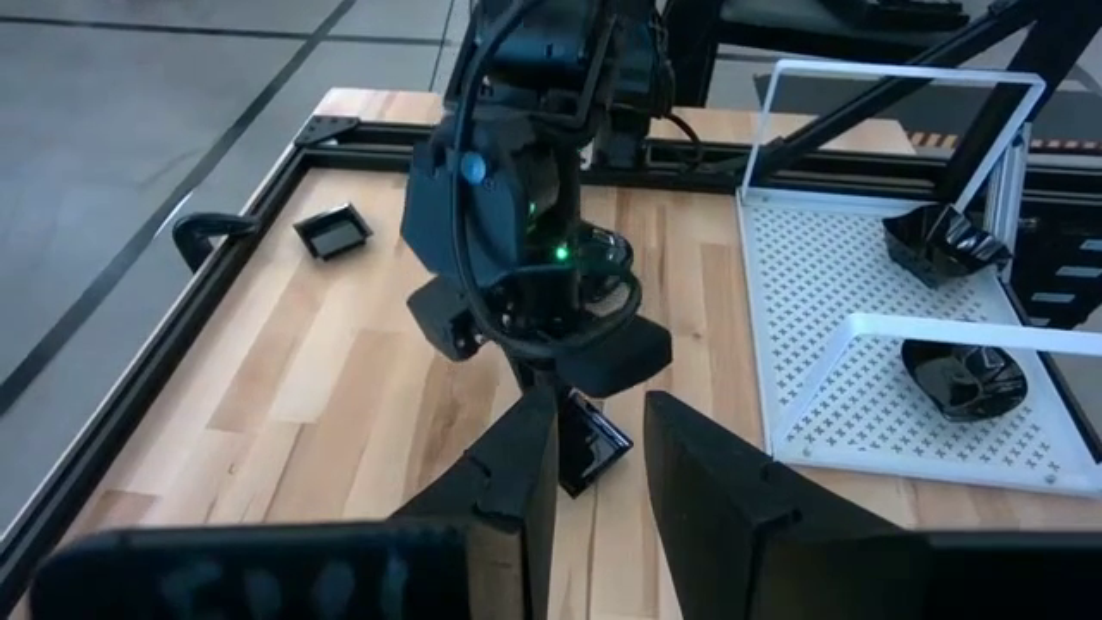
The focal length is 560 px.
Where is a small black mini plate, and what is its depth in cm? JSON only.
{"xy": [334, 231], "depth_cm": 56.1}
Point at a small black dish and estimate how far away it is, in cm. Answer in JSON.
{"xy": [970, 378], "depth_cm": 42.1}
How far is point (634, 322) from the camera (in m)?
0.323
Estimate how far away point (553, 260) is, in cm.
28.9
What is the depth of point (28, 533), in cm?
36.4
